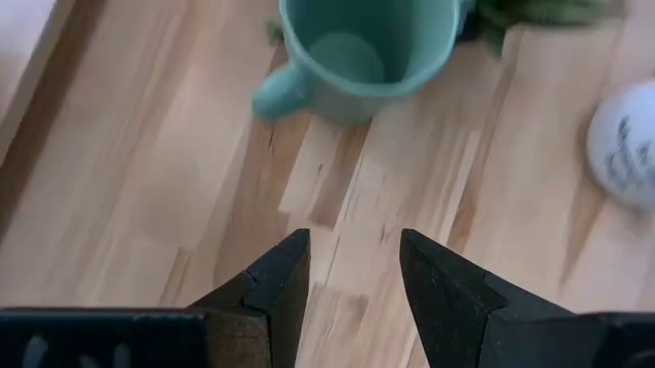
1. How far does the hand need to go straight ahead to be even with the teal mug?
Roughly 17.8 cm
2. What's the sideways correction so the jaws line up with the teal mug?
2.0 cm to the right
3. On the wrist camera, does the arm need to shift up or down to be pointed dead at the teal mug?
Up
